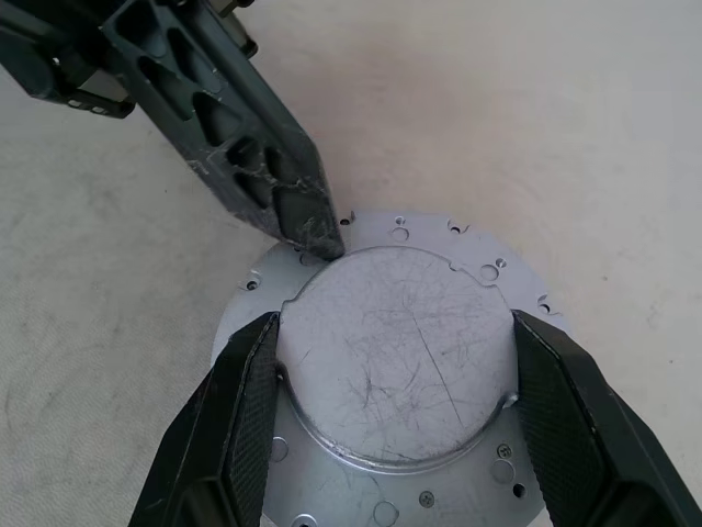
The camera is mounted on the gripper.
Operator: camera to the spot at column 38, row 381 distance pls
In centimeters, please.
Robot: 13 centimeters from the camera.
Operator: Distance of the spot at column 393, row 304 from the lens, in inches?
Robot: 4 inches.
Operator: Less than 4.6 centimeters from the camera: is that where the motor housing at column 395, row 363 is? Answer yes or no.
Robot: No
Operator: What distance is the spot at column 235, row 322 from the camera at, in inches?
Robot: Around 4 inches.
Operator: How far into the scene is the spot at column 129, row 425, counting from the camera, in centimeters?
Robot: Maybe 12 centimeters.
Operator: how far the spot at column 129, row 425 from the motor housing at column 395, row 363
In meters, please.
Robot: About 0.08 meters apart.
